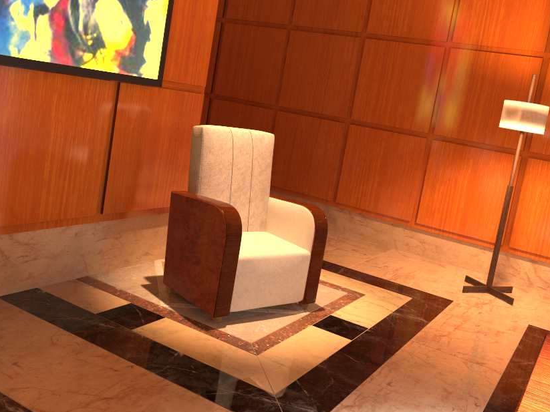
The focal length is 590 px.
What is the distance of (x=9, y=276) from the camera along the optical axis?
3.02 meters

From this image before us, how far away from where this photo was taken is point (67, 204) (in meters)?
3.16

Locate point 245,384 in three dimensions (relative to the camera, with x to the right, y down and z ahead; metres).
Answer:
(-0.12, 0.74, 2.52)

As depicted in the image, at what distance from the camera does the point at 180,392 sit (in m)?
2.38

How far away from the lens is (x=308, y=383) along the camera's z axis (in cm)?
261

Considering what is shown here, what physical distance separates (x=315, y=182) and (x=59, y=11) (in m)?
3.35

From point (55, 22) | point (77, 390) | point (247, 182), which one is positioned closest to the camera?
point (77, 390)

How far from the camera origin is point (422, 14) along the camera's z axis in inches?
199

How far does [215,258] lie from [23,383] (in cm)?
106

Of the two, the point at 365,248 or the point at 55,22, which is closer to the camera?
the point at 55,22

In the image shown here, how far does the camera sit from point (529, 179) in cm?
472

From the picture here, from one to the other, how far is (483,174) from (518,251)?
69 cm

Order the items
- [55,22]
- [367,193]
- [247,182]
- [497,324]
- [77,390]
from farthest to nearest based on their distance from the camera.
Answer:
[367,193]
[497,324]
[247,182]
[55,22]
[77,390]

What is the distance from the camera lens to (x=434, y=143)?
16.7 ft

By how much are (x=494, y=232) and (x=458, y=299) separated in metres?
0.99

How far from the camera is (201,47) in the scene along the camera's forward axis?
3.76 m

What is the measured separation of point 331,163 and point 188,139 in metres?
2.05

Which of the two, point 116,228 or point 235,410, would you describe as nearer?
point 235,410

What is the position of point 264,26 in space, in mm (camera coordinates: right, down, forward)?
(-109, -1816, 5889)

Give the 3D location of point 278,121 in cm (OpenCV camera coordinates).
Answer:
(3, -84, 587)

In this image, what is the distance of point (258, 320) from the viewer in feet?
10.6

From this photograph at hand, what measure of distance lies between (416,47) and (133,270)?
3109 mm

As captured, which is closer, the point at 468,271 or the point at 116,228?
the point at 116,228
